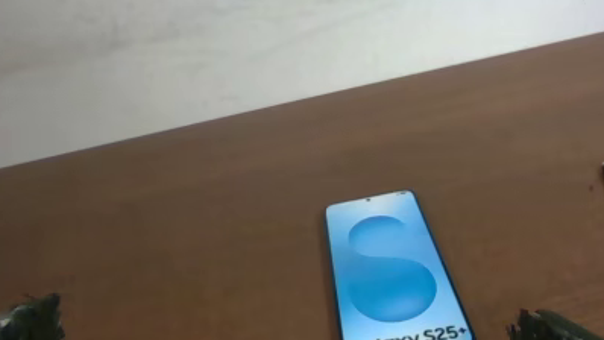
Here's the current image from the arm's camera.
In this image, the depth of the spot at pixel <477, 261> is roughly 338 millimetres.
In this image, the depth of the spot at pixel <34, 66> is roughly 583 millimetres.
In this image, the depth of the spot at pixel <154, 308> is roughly 361 millimetres.
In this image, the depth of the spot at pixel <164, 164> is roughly 554 millimetres.
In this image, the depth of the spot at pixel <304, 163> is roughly 496 millimetres.
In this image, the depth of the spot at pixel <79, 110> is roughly 615 millimetres.
